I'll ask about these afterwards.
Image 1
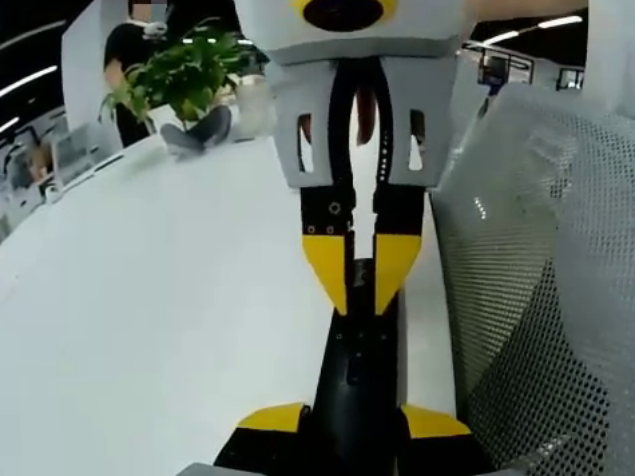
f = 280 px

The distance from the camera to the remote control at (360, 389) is 12 cm.
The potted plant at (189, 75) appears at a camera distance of 51 cm.
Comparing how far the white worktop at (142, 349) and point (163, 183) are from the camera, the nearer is the white worktop at (142, 349).
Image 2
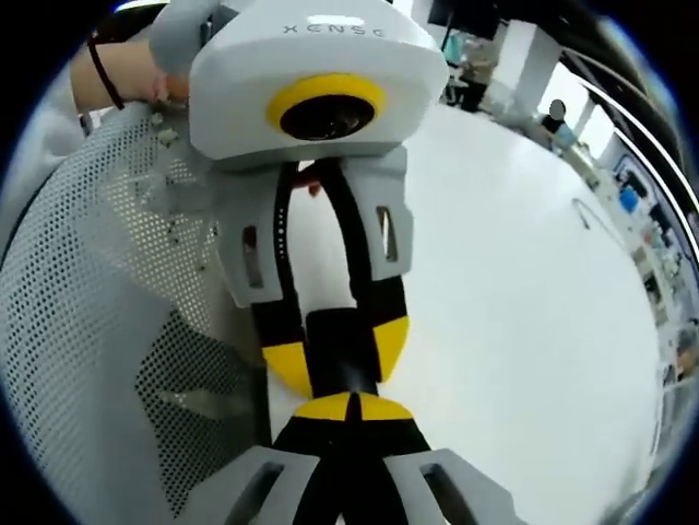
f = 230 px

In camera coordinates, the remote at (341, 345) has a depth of 13 cm.
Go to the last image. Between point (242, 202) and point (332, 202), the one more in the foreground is point (242, 202).
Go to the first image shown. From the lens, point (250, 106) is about 57 cm away.
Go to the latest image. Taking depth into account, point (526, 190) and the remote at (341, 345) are 42 cm apart.
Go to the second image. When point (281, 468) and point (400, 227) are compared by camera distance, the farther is point (400, 227).
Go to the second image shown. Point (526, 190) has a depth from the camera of 31 cm.
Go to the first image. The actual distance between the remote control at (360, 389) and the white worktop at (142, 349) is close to 15 cm.
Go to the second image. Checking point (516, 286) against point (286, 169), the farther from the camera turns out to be point (516, 286).
